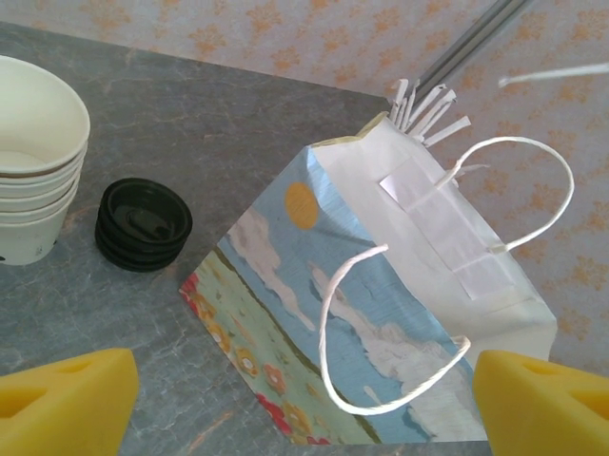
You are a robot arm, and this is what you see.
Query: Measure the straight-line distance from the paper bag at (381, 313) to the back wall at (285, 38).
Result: Approx. 54.2 cm
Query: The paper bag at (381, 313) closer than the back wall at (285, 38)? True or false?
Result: True
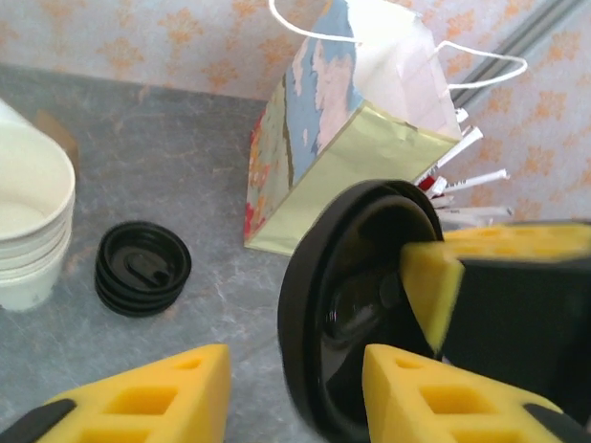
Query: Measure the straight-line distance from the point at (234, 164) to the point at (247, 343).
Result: Approx. 25.9 cm
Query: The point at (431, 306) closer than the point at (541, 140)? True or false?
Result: True
